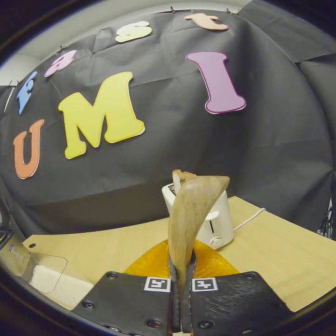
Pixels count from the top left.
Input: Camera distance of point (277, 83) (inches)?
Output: 16.8 in.
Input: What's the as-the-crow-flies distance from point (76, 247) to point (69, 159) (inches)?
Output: 15.0 in.
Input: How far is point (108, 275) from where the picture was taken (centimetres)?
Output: 6.2 cm.
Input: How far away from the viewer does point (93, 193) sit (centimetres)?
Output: 52.0 cm.
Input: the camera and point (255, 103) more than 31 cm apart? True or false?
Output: True.
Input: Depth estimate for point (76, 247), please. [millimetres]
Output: 425 mm.
